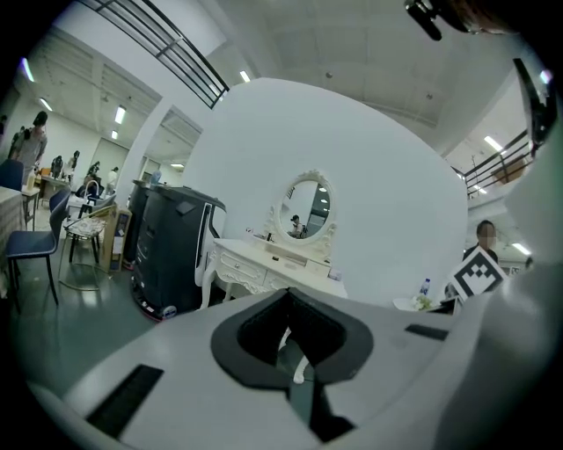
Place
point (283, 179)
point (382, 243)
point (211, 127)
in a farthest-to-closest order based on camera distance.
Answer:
1. point (211, 127)
2. point (283, 179)
3. point (382, 243)

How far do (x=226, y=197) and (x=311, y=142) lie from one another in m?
1.107

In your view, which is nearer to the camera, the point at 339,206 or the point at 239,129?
the point at 339,206

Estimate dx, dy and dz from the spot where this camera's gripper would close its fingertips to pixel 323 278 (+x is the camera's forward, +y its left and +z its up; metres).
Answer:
(0.738, -0.278, -0.316)

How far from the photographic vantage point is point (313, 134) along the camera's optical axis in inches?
48.32

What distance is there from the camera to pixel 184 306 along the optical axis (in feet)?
2.922

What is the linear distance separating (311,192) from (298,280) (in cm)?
79.6

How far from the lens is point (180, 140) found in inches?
99.01

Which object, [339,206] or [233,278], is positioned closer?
[233,278]

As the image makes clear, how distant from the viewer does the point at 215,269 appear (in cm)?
92.5

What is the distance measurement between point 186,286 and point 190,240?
40.3 centimetres

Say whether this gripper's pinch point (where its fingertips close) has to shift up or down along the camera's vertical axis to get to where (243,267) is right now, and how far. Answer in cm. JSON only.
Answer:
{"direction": "down", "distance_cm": 23.6}

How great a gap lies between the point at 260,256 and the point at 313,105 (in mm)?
1802

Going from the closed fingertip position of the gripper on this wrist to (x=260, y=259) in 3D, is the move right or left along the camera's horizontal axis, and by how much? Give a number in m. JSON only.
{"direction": "left", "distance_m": 0.145}

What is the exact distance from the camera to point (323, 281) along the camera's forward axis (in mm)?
781

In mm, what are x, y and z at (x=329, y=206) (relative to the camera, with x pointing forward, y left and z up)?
(1109, -417, 159)

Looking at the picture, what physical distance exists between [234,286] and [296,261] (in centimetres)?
78.0

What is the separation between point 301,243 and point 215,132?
7.259 ft

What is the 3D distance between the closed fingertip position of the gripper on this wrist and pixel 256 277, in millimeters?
779

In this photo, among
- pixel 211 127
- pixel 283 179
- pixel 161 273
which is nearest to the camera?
pixel 161 273

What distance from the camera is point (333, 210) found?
108.1cm

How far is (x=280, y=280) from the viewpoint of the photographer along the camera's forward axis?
0.758m

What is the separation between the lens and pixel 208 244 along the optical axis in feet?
3.513

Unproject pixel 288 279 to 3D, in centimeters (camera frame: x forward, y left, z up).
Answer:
(72.6, -4.3, -31.5)

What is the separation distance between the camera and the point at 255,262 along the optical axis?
809 mm

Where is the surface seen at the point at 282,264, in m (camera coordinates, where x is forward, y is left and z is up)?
(0.883, -0.009, -0.279)

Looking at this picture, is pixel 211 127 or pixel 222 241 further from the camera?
pixel 211 127
